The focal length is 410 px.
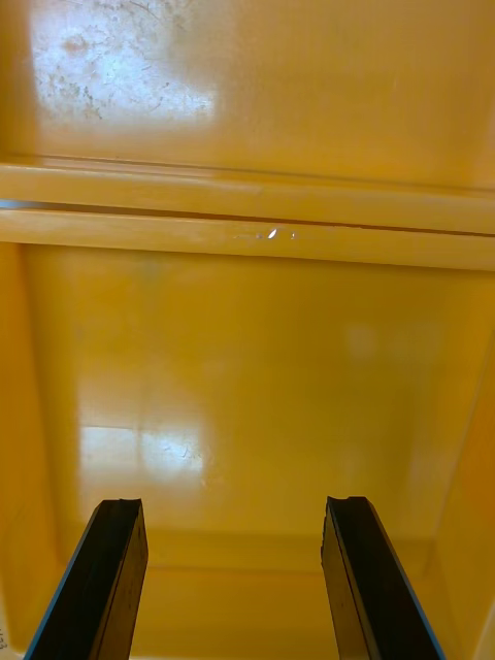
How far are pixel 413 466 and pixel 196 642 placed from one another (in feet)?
0.660

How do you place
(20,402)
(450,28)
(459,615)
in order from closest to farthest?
(450,28), (20,402), (459,615)

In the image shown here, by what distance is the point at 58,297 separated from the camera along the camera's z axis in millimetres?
253

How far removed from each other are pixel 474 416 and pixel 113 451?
10.10 inches

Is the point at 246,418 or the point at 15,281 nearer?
the point at 15,281

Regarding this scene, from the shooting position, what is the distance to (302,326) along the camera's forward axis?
0.260 meters

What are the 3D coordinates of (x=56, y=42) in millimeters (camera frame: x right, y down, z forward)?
(-95, -145, 209)

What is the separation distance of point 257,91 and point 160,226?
0.101 m

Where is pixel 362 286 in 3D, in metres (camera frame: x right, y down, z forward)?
(0.078, -0.021, 0.251)

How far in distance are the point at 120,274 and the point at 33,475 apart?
0.517 ft

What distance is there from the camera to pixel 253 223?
177 millimetres

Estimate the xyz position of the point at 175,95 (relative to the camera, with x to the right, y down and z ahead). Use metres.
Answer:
(-0.033, -0.121, 0.217)

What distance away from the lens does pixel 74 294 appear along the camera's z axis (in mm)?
253

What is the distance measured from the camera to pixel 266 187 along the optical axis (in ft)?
0.566

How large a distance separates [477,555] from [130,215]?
0.999 feet

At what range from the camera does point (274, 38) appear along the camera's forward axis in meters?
0.209

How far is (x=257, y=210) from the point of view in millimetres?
176

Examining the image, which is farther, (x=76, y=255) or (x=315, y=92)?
(x=76, y=255)

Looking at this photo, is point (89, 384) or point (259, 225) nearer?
point (259, 225)

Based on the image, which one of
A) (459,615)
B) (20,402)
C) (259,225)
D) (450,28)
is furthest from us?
(459,615)

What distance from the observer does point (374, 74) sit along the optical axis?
0.214 meters

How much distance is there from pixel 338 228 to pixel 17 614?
329 mm

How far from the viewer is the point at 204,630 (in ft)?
0.961
